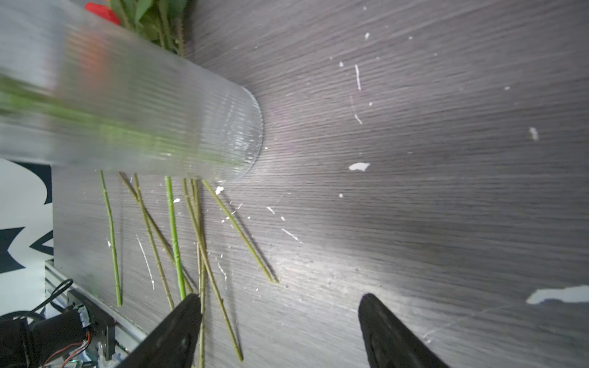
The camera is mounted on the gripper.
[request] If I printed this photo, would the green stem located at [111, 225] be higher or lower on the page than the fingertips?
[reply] Higher
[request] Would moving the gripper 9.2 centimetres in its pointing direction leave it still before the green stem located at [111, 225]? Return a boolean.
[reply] True
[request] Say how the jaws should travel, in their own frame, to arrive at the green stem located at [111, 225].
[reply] Left: 26.1 centimetres, down: 10.7 centimetres, forward: 20.2 centimetres
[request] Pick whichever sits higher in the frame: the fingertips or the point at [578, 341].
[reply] The fingertips
